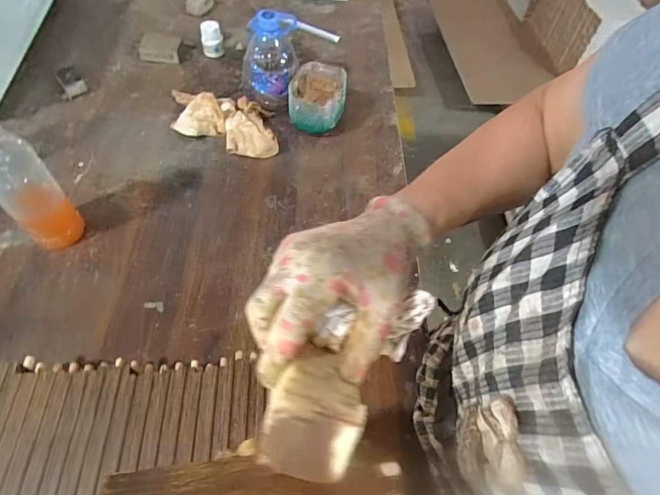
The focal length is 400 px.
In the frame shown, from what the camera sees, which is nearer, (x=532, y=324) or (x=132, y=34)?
(x=532, y=324)

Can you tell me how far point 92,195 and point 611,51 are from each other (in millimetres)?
602

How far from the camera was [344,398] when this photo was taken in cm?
21.8

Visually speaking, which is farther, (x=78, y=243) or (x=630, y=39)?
(x=78, y=243)

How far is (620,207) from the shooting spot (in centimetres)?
20.0

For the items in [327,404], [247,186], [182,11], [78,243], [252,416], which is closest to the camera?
[327,404]

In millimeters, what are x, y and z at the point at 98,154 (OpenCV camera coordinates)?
(-344, -135, 609)

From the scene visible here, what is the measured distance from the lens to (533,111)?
339mm

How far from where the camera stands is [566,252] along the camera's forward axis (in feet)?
0.70

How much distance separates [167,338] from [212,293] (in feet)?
0.24

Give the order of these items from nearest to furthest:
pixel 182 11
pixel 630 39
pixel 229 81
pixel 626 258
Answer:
pixel 626 258 < pixel 630 39 < pixel 229 81 < pixel 182 11

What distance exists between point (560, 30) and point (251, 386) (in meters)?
2.19

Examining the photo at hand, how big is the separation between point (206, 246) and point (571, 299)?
17.30 inches

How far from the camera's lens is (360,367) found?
239 millimetres

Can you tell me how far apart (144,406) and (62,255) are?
0.27m

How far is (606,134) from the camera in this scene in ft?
0.74

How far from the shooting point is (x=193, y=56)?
77.4cm

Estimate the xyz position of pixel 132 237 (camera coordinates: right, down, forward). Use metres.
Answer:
(-0.259, -0.011, 0.530)

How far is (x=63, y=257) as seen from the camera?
0.51 metres

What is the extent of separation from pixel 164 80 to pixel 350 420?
70.7 cm

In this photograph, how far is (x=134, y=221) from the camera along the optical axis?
545 mm

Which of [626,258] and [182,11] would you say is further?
[182,11]

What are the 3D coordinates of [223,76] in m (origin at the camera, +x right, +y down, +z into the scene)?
(-0.191, -0.302, 0.751)
